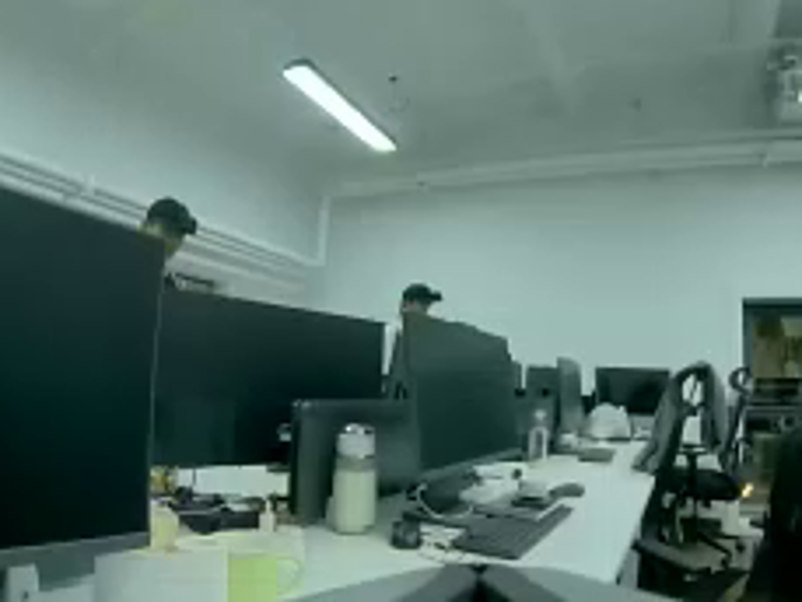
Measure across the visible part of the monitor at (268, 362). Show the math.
True size ≈ 35.8 cm
Edge pixels: (260, 461), (273, 304)
Size in pixels = √((273 - 260)² + (461 - 304)²) = 158 px
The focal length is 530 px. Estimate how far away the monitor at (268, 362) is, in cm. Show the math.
Distance = focal length × true size / size in pixels = 530 × 35.8 / 158 = 120.1 cm
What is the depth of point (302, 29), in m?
3.55
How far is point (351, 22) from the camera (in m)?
3.51
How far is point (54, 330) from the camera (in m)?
0.40
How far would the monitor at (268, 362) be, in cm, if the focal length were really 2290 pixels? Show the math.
Distance = focal length × true size / size in pixels = 2290 × 35.8 / 158 = 518.9 cm
